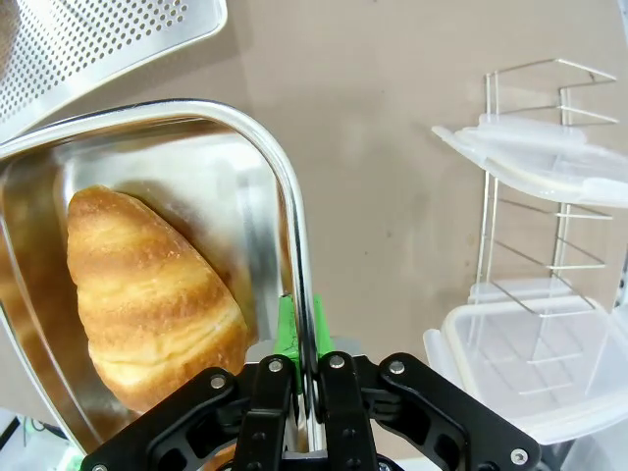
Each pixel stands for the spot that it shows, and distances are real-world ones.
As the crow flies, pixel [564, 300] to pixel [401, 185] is 225 mm.
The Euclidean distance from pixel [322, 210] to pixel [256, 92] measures 119 mm.
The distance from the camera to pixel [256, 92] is 289 mm.
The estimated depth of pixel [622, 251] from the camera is 305 mm.
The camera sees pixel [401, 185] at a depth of 301 mm.
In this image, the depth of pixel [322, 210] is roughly 307 mm.
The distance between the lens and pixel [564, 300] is 318 mm.
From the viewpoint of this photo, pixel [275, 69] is 285 mm away.
